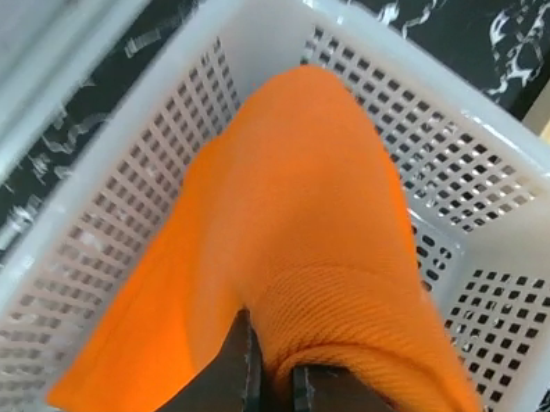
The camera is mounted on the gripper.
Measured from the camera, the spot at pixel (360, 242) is 13.5 centimetres away.
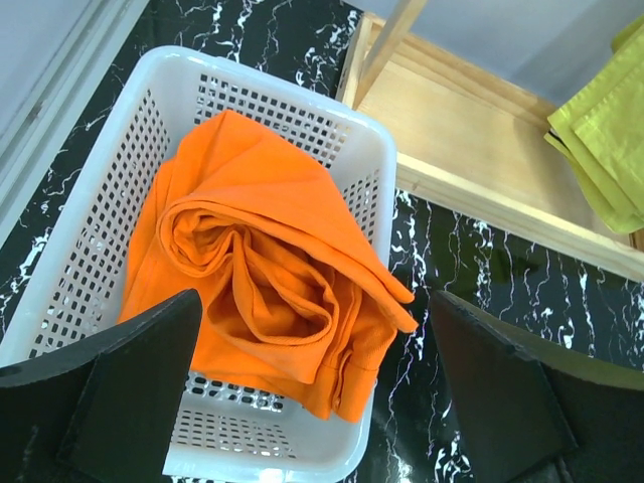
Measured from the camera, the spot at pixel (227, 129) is 38.0 centimetres away.
